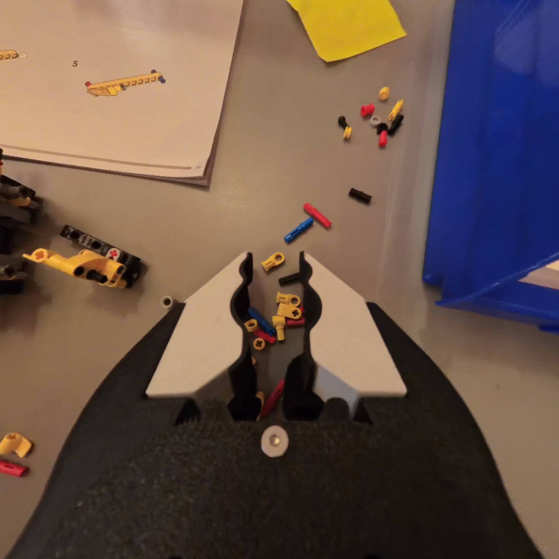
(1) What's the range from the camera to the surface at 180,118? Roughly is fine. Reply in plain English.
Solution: From the look of it, the surface at 180,118 is 18 cm from the camera.
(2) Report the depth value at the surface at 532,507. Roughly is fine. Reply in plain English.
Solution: The distance from the camera to the surface at 532,507 is 14 cm.
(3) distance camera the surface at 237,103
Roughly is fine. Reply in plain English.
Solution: The surface at 237,103 sits 18 cm from the camera.
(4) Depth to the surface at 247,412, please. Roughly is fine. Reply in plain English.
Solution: From the look of it, the surface at 247,412 is 14 cm from the camera.
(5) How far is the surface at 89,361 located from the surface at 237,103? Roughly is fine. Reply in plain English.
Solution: The Euclidean distance from the surface at 89,361 to the surface at 237,103 measures 21 cm.
